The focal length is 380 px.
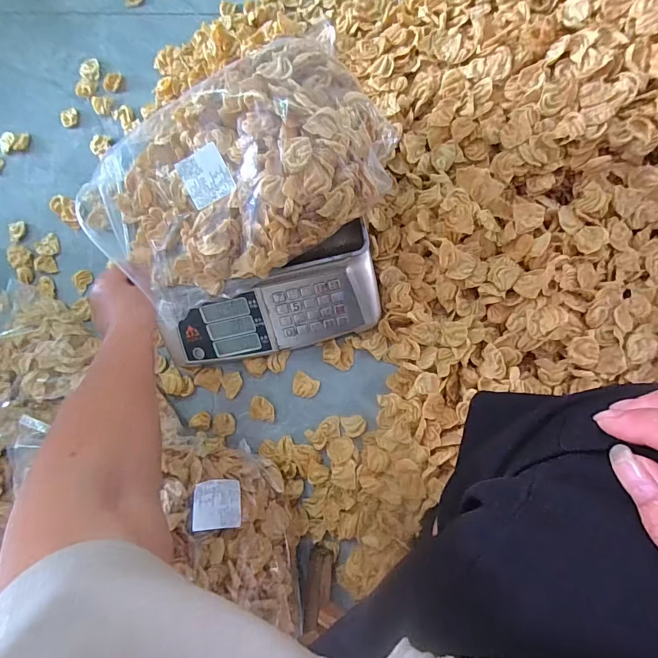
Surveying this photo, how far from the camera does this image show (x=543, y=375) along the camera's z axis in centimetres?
53.6

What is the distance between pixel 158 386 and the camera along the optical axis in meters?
0.617

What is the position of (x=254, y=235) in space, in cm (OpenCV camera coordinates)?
(-9.4, -11.9, 48.3)

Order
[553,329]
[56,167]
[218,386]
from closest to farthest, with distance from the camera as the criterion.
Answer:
[553,329] → [218,386] → [56,167]

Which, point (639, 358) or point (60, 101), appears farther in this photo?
point (60, 101)

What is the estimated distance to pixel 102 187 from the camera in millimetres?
533

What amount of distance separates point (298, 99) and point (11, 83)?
68.6cm

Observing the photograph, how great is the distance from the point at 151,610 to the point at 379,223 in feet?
1.785

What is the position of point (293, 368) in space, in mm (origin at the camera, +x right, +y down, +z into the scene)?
(-58, 63, 619)

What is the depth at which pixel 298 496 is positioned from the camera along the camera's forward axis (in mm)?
588

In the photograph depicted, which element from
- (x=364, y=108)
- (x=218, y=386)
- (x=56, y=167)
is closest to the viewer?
(x=364, y=108)

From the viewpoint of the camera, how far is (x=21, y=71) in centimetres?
73.6

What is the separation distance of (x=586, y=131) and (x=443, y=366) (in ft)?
1.184

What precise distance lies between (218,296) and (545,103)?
0.509m

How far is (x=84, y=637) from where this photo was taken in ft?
0.520

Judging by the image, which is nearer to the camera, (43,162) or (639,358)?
(639,358)

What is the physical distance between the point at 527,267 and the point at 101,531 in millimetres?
563

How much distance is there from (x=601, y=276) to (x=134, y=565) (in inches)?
24.44

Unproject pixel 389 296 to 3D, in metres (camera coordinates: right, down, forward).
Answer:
(0.094, -0.050, 0.591)

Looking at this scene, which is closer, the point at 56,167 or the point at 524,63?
the point at 524,63

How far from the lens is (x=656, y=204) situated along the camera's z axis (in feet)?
1.717

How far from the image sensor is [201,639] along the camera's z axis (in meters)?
0.166

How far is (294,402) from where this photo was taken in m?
0.615
